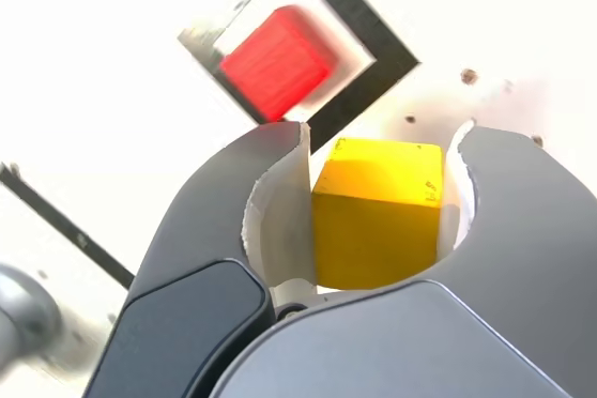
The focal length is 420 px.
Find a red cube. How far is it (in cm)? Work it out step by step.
Pixel: (284, 60)
Edge pixels: (253, 32), (308, 93)
Apparent size = √((308 - 253)² + (93 - 32)²) = 82 px
Real size ≈ 3.9 cm
Depth = focal length · real size / apparent size = 420 · 3.9 / 82 = 20.0 cm
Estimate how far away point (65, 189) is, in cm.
30.9
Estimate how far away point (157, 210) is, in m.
0.301
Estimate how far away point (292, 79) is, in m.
0.202
